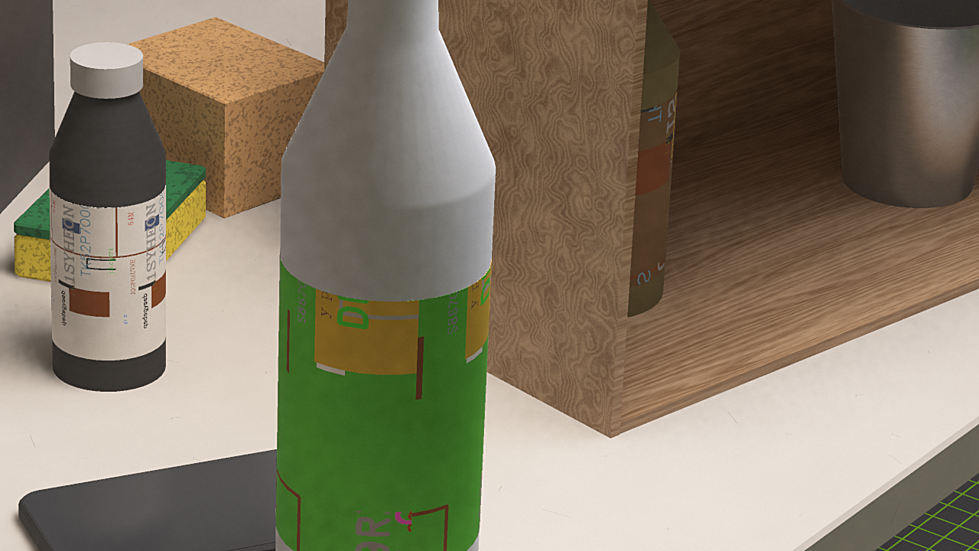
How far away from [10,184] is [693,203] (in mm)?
326

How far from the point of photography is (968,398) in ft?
4.78

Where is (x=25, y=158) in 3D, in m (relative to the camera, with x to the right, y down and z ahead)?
(-0.222, -0.056, 1.613)

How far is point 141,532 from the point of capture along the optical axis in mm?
1307

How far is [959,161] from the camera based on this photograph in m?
1.62

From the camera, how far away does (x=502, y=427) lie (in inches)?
55.73

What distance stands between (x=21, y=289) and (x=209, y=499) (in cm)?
22.5

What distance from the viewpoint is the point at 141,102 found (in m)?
1.40

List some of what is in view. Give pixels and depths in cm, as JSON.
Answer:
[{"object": "box", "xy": [227, 106], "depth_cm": 157.1}]

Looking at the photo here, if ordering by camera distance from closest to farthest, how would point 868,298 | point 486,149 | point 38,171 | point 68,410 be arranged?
point 486,149, point 68,410, point 868,298, point 38,171

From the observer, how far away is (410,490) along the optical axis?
121.0 centimetres

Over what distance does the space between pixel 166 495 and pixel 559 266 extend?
7.68 inches

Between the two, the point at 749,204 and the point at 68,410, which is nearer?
the point at 68,410

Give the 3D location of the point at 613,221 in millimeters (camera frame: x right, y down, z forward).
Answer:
(50, -22, 1373)

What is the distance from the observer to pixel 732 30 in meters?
1.67

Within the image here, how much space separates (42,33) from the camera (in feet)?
5.29

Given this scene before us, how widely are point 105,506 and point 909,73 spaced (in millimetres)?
474

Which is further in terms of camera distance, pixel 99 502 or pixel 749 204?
pixel 749 204
